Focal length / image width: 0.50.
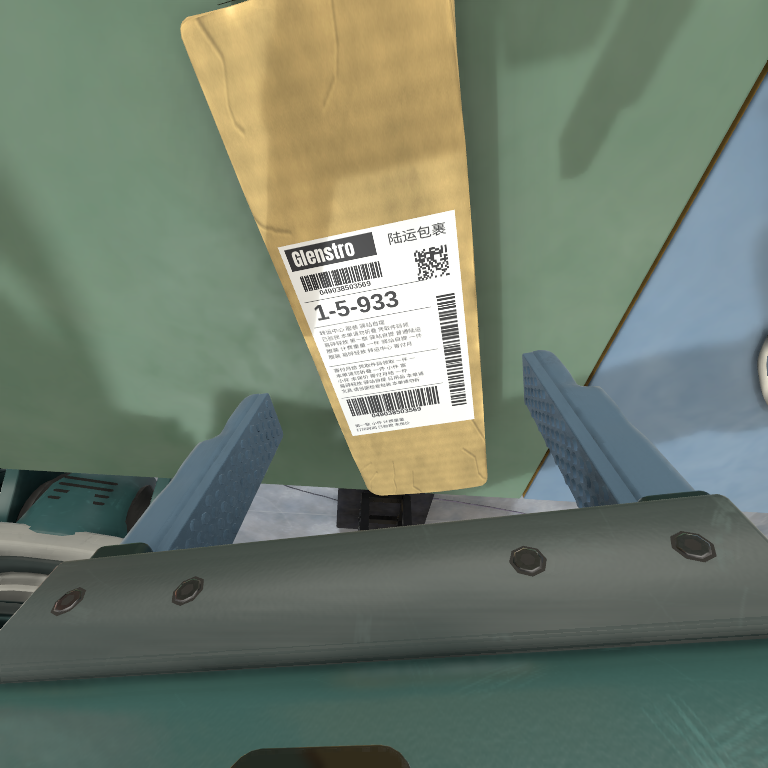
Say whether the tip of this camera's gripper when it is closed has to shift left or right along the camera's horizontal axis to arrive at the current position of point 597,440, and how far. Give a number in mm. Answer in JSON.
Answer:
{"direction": "right", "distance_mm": 45}

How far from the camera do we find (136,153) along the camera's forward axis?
0.174 meters

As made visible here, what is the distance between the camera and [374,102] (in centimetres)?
12.0

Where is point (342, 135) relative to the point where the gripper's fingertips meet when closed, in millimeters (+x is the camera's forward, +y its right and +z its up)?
(-26, -17, 82)

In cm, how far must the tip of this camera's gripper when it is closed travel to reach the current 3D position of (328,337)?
4.4

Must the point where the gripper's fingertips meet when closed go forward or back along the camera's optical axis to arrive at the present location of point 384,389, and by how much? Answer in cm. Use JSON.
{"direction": "forward", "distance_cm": 4.4}

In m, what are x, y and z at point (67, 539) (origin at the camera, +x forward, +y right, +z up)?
(0.461, -0.360, -0.177)

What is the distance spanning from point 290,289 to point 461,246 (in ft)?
0.223

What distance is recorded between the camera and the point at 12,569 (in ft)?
1.483

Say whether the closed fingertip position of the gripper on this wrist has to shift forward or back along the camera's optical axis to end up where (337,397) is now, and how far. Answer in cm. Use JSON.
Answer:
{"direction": "forward", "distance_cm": 4.7}

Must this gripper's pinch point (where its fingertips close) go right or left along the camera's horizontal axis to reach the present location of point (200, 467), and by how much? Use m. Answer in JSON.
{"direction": "left", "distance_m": 0.056}

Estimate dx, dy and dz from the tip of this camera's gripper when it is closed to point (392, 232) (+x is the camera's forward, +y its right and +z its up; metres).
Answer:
(-0.007, -0.001, 0.059)

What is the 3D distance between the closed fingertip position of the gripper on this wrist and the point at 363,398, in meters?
0.050

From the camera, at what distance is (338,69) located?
4.54 inches

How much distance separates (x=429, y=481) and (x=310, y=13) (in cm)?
21.5

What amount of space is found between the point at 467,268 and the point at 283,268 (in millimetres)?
70

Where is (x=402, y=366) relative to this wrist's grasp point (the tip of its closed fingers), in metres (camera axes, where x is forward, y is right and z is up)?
(0.034, 0.004, 0.013)

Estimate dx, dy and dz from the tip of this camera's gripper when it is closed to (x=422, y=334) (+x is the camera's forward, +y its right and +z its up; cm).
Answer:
(2.2, 1.3, 2.6)

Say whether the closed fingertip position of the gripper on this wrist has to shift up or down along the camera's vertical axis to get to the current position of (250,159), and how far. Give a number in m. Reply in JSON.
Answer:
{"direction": "up", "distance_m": 0.077}

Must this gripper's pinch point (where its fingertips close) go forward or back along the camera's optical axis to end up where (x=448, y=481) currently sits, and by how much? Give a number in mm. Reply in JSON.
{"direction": "forward", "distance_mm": 94}
